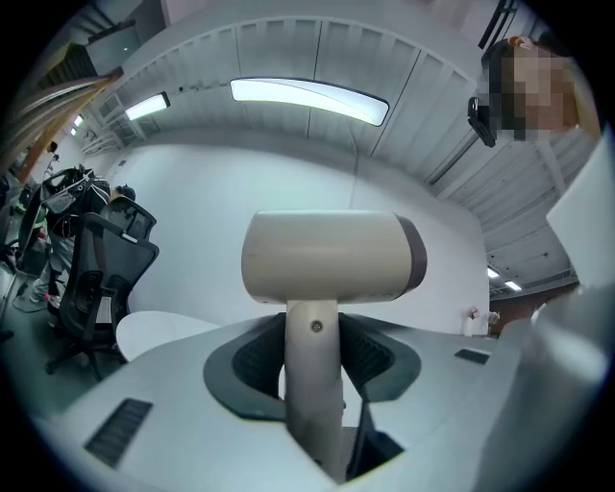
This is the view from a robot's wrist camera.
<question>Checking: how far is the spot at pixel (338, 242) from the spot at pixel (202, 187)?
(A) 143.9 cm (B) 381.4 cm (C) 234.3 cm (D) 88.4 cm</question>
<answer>A</answer>
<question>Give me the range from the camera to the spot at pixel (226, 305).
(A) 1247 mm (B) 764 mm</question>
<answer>B</answer>
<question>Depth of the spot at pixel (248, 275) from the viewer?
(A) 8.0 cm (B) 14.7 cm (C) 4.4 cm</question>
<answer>A</answer>
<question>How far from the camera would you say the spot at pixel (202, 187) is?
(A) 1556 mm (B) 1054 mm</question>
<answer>B</answer>
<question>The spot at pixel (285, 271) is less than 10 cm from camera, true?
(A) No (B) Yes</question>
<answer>B</answer>
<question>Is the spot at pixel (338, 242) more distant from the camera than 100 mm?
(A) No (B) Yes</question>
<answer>A</answer>
